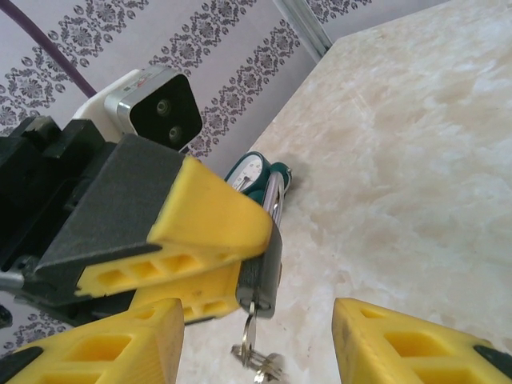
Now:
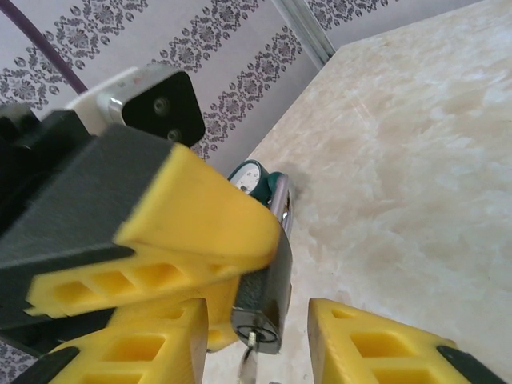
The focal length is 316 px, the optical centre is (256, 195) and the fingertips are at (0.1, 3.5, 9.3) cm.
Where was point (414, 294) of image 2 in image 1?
[408, 270]
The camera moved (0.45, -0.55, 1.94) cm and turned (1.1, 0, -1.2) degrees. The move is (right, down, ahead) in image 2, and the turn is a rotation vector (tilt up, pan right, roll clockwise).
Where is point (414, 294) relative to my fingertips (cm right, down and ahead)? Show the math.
In image 1: (408, 270)
Lens distortion: small
With the camera's turn undone = (408, 270) rotated by (-1.1, 0, 1.2) degrees = (407, 280)
Shift in y = 280 − 294 = -14 px
Pixels from centre = 280 − 195 = 85 px
Depth = (focal length × move down − pixels from centre × move ahead) ÷ shift = (316 × (-0.55) − 85 × 1.94) ÷ (-14) = (-173.8 − 164.9) ÷ (-14) = -338.7 ÷ (-14) = 24.2 cm
Right of the camera ≈ 12.3 cm
Down from the camera ≈ 7.6 cm
From the fingertips = (right, down, depth) − fingertips = (12.3, 7.6, 24.2) − (0.1, 3.5, 9.3) = (12.2, 4.1, 14.9) cm
Between the fingers? no
